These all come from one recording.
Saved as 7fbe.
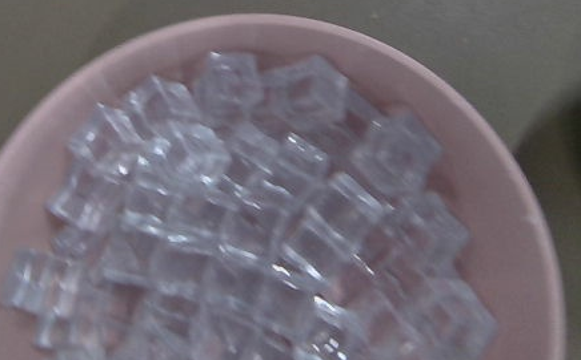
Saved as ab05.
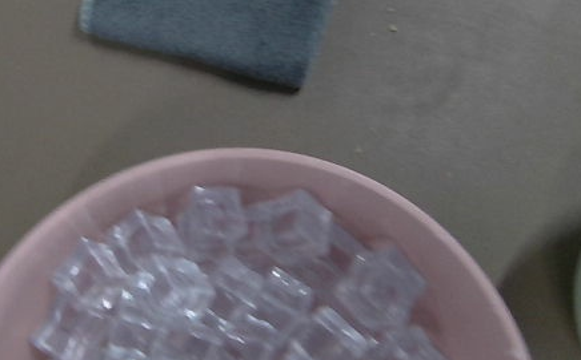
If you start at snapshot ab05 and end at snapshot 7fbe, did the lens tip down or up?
Down
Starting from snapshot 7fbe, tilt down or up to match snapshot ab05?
Up
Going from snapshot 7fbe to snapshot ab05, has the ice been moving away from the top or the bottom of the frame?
The top
